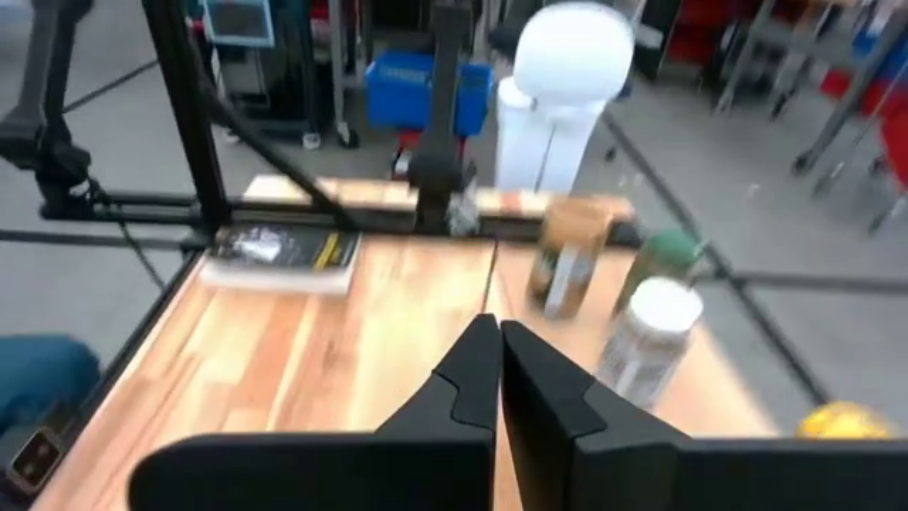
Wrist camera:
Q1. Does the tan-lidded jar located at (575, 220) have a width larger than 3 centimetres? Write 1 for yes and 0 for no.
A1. 1

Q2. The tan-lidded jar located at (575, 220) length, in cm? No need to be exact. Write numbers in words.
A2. Twelve centimetres.

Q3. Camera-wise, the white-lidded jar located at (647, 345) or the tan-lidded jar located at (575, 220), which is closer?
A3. The white-lidded jar.

